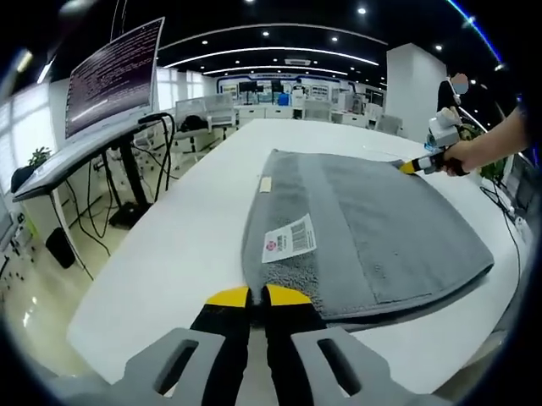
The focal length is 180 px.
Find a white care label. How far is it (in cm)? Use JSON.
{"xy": [292, 240], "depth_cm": 15.6}
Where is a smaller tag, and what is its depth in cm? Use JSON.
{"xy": [266, 181], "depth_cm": 26.8}
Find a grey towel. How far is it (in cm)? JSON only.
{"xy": [395, 249], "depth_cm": 14.0}
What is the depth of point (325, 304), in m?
0.103
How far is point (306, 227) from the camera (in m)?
0.170
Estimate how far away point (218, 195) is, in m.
0.243
